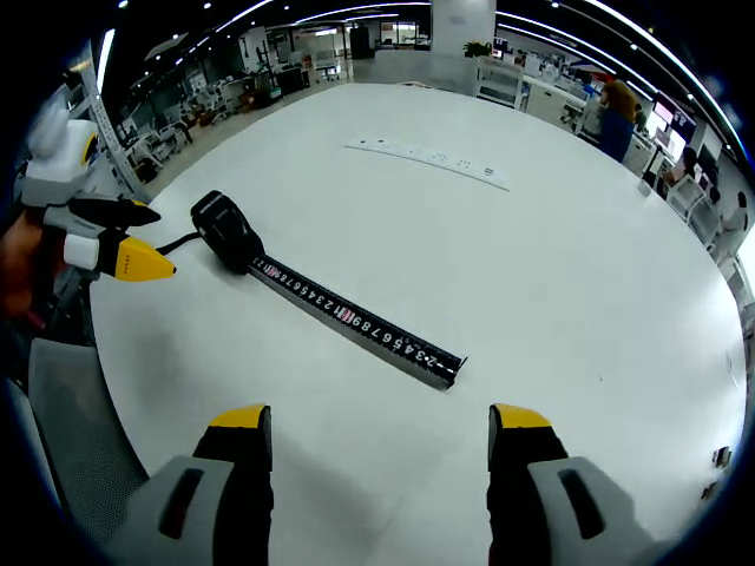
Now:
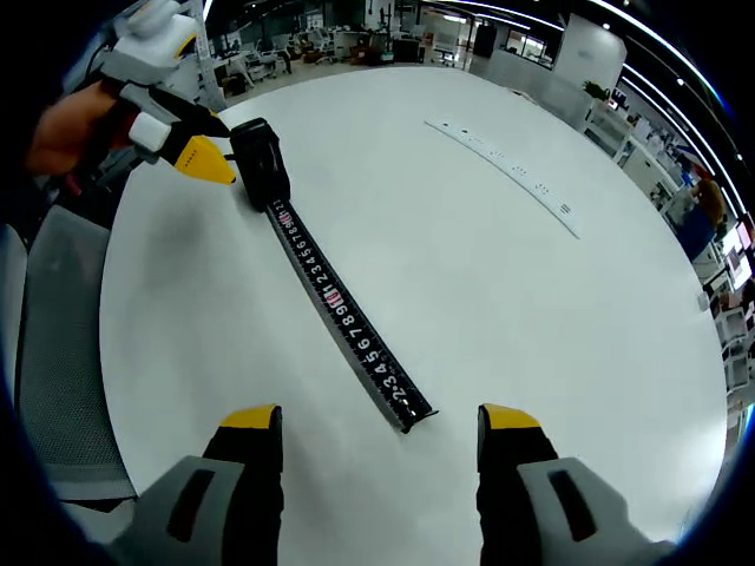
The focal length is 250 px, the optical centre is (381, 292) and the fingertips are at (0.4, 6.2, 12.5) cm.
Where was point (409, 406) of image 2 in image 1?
[443, 366]
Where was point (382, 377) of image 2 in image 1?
[414, 355]
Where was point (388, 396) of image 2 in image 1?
[425, 366]
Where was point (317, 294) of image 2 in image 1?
[332, 317]
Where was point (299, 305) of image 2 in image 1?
[317, 334]
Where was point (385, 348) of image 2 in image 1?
[404, 333]
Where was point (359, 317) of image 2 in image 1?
[373, 320]
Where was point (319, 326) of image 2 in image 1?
[343, 341]
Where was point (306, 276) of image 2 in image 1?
[315, 308]
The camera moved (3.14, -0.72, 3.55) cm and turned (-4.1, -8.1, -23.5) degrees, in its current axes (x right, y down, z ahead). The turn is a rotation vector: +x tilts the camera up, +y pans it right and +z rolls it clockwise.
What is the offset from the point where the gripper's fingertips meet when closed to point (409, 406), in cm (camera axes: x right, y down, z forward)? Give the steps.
Same point in image 1: (443, 366)
Lens distortion: small
With the camera's turn undone = (443, 366) rotated by (4.1, 8.1, 23.5) degrees = (447, 376)
Parallax in x = 447 - 409 = 38 px
Pixels from centre = 447 - 381 = 66 px
Depth = (focal length × move right - pixels from centre × move ahead) / parallax = (250 × 3.14 - 66 × 3.55) / 38 = (785 - 234.3) / 38 = 550.7 / 38 = 14.5 cm
Right of the camera ≈ 1.7 cm
Down from the camera ≈ 7.2 cm
From the fingertips = (right, down, depth) - fingertips = (1.7, 7.2, 14.5) - (0.4, 6.2, 12.5) = (1.3, 1.0, 2.0) cm
Between the fingers? no
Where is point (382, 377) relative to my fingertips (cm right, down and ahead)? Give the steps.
Same point in image 1: (414, 355)
Lens distortion: small
With the camera's turn undone = (414, 355) rotated by (4.1, 8.1, 23.5) degrees = (424, 353)
Parallax in x = 424 - 382 = 42 px
Pixels from centre = 424 - 381 = 43 px
Depth = (focal length × move right - pixels from centre × move ahead) / parallax = (250 × 3.14 - 43 × 3.55) / 42 = (785 - 152.65) / 42 = 632.35 / 42 = 15.1 cm
Right of the camera ≈ 0.1 cm
Down from the camera ≈ 5.4 cm
From the fingertips = (right, down, depth) - fingertips = (0.1, 5.4, 15.1) - (0.4, 6.2, 12.5) = (-0.3, -0.8, 2.6) cm
Between the fingers? no
